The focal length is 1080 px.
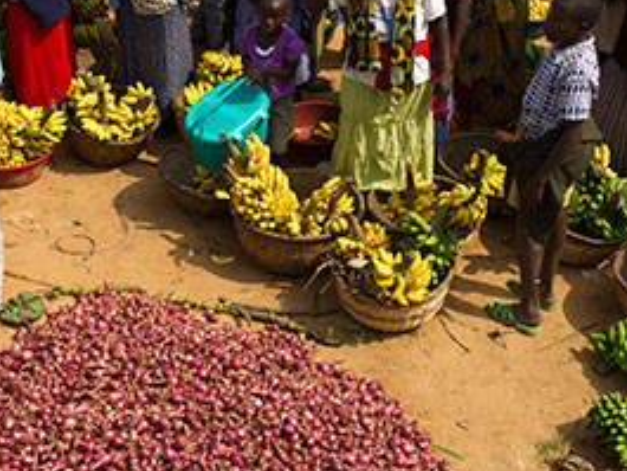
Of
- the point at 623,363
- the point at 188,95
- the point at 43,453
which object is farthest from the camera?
the point at 188,95

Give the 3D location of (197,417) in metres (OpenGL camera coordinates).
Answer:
(-0.53, -0.82, -4.87)

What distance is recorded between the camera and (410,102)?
586 cm

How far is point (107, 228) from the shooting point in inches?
253

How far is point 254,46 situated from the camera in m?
6.28

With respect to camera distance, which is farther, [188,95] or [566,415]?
[188,95]

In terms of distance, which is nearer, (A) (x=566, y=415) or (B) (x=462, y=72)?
(A) (x=566, y=415)

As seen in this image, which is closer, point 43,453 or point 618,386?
point 43,453

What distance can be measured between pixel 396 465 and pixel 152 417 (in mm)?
1101

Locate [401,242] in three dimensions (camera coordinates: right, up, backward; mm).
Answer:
(464, -36, -5853)

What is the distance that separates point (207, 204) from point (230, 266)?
45 centimetres

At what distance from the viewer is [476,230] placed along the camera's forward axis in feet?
20.5

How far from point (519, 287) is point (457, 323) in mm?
495

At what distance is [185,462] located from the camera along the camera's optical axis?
4.65 m

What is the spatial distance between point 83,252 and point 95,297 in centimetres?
54

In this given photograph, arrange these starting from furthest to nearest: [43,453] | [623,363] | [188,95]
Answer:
[188,95] > [623,363] > [43,453]

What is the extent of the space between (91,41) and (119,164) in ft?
4.69

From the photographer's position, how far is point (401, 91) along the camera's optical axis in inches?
226

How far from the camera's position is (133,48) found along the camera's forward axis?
6963 mm

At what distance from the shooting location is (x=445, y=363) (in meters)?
5.62

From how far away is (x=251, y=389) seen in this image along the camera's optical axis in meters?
5.03

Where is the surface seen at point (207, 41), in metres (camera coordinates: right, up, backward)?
(-0.79, 1.43, -7.86)

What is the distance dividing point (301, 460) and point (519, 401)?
4.26 ft
